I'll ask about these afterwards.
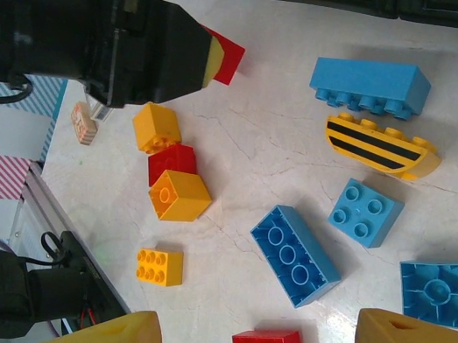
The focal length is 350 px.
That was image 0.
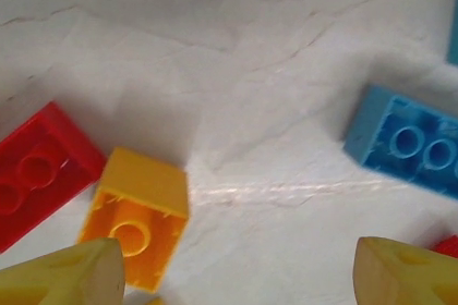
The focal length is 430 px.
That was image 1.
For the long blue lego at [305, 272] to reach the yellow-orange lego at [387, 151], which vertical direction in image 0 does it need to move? up
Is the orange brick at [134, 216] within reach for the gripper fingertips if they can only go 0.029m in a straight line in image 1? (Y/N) N
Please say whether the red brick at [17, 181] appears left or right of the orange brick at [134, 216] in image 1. left
